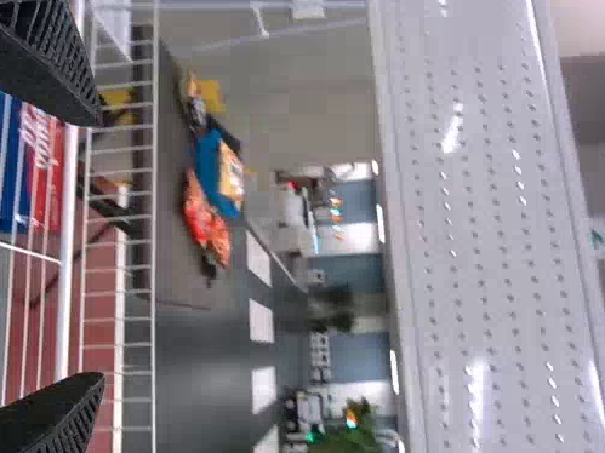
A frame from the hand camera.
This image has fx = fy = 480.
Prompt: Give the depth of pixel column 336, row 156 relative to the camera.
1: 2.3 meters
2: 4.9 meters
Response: 1

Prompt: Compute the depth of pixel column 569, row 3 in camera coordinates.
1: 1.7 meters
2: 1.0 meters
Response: 1

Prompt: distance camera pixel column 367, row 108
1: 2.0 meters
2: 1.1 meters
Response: 1

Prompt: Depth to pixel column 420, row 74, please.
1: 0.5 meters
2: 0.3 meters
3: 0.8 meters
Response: 1

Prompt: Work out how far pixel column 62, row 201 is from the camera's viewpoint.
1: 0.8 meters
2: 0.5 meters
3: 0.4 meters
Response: 2

